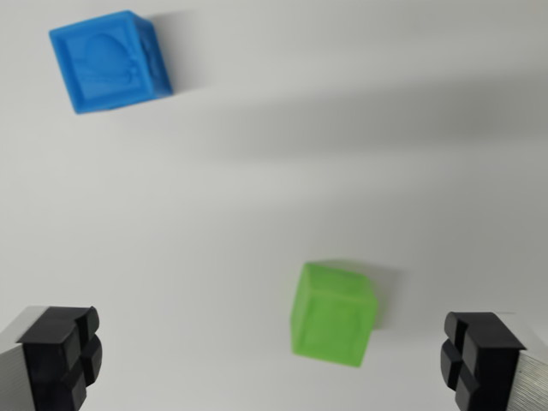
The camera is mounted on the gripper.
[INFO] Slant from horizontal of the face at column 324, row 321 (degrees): 4 deg
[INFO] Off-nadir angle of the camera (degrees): 13 deg
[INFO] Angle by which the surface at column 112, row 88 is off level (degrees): 1 deg
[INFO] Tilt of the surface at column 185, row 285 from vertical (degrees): 90 deg
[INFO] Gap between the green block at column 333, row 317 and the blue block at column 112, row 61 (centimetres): 16cm
